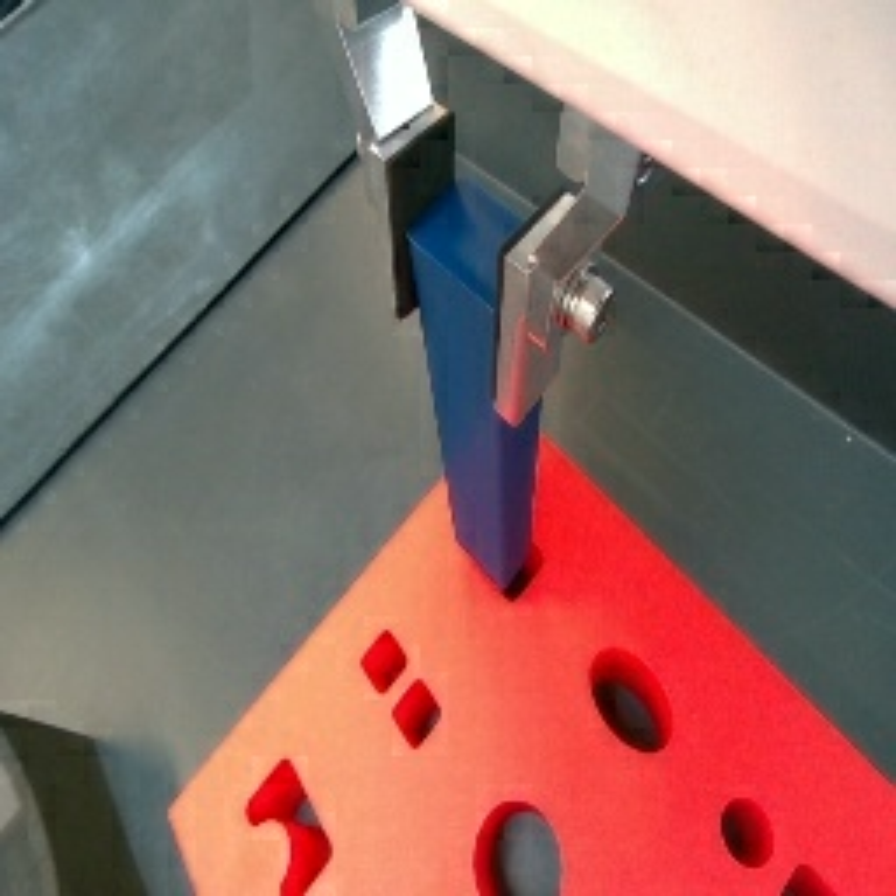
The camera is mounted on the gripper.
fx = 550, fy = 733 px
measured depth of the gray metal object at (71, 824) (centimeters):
27.6
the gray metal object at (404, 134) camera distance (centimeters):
12.4
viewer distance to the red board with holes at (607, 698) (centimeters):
27.1
